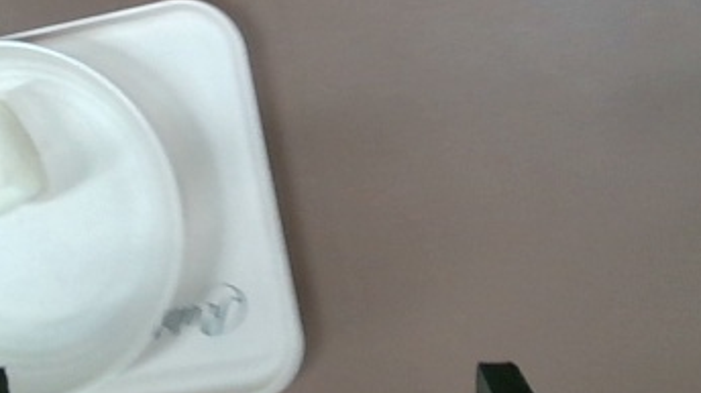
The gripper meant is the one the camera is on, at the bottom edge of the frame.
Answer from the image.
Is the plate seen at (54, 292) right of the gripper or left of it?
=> left
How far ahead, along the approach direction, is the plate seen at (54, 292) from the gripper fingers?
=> 10.6 inches
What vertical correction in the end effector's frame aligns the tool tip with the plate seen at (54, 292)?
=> down by 3.3 inches
